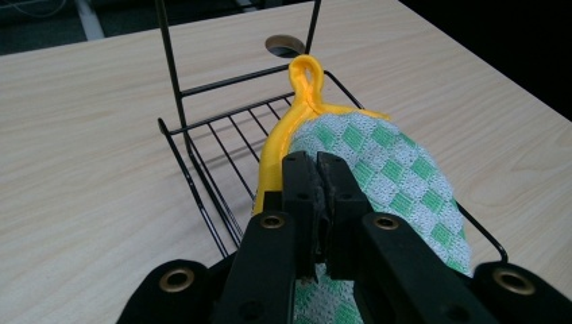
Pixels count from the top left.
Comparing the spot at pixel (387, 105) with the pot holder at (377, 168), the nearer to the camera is the pot holder at (377, 168).
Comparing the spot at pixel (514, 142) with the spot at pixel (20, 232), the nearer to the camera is the spot at pixel (20, 232).
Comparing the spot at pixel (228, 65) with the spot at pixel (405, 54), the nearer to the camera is the spot at pixel (228, 65).
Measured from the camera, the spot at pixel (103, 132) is 252 millimetres away.
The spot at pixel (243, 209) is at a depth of 227 millimetres.
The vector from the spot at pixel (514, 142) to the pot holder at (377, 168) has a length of 267 millimetres.
